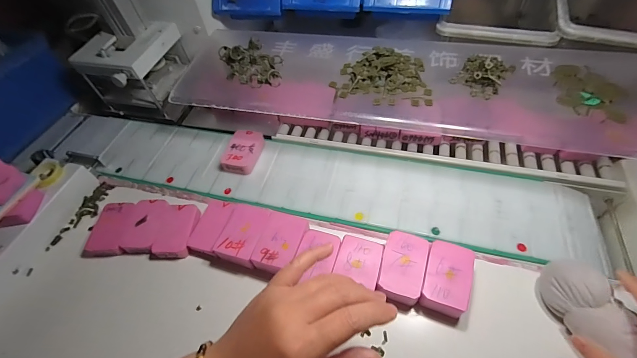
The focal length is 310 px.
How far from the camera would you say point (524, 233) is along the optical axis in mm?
371

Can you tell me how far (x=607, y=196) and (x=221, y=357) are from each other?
0.501 meters

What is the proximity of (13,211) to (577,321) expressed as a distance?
645 millimetres

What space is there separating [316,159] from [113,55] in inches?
14.63

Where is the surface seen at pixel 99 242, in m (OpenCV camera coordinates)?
(-0.289, 0.084, 0.411)

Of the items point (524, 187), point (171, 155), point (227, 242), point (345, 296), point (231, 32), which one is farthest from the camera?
point (231, 32)

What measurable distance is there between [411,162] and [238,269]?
27.9 centimetres

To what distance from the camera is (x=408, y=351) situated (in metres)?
0.316

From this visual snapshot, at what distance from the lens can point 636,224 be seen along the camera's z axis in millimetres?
387

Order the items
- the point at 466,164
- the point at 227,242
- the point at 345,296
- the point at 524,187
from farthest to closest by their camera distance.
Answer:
1. the point at 466,164
2. the point at 524,187
3. the point at 227,242
4. the point at 345,296

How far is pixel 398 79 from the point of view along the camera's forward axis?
397 mm

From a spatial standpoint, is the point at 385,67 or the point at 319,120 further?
the point at 319,120

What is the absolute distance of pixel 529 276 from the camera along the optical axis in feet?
1.140

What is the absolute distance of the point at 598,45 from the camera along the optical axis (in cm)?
40.5

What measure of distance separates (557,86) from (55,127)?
0.826 metres

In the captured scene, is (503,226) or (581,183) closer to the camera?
(503,226)

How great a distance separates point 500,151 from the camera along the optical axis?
0.460 meters

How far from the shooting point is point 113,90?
1.855 feet

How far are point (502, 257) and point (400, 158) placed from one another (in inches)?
7.21

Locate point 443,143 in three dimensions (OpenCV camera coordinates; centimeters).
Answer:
(19.1, -5.3, 47.5)

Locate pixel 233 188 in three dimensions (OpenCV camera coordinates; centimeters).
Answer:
(-12.3, 1.4, 45.1)

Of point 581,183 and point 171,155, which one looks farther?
point 171,155

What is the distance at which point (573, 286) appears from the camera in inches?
12.01
